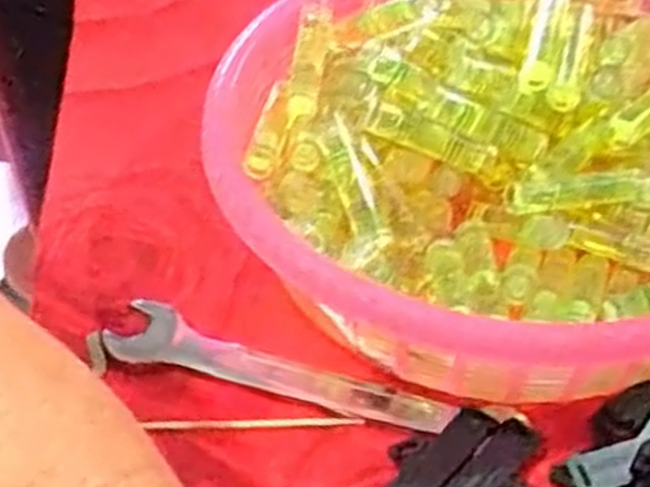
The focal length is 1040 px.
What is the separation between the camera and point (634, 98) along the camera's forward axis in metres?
0.319

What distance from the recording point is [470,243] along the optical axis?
297 millimetres

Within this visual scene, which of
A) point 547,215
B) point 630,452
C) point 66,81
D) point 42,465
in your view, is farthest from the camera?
point 66,81

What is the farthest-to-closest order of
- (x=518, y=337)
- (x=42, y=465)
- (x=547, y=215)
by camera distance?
(x=547, y=215) → (x=518, y=337) → (x=42, y=465)

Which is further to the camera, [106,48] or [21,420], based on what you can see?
[106,48]

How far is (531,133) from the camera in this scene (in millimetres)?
315

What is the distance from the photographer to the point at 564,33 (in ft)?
1.066

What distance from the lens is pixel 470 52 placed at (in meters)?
0.319

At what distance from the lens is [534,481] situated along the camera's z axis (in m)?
0.264

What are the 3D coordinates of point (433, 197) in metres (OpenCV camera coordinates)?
(0.032, -0.014, 0.310)

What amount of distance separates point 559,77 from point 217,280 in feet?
0.393

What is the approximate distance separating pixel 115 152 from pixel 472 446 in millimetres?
158

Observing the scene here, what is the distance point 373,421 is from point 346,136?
0.081m

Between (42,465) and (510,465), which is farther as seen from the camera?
(510,465)

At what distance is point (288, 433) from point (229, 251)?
0.063m

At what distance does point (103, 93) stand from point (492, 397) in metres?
0.182

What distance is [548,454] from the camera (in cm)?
26.9

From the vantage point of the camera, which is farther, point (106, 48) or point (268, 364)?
point (106, 48)

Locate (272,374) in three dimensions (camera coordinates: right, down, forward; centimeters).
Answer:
(-1.4, 3.6, 28.6)

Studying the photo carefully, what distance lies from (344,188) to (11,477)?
18.1 centimetres

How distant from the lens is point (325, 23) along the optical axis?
0.331 m

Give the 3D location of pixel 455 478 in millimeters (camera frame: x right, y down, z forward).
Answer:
(33, 60, 261)

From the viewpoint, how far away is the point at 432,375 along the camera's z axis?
0.270 meters
